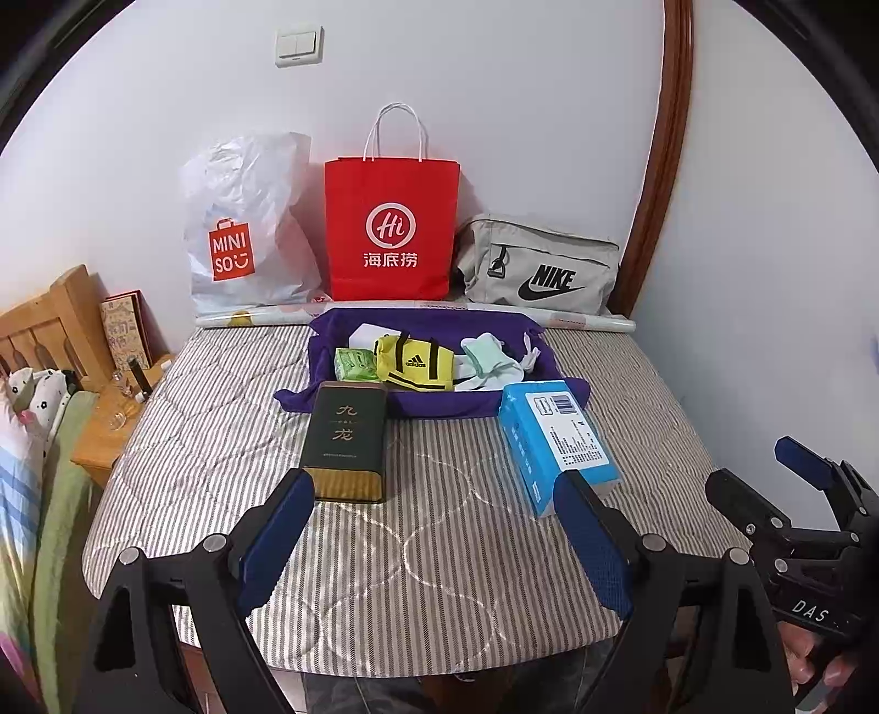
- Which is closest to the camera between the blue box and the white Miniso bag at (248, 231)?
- The blue box
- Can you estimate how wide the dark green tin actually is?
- 7.9 centimetres
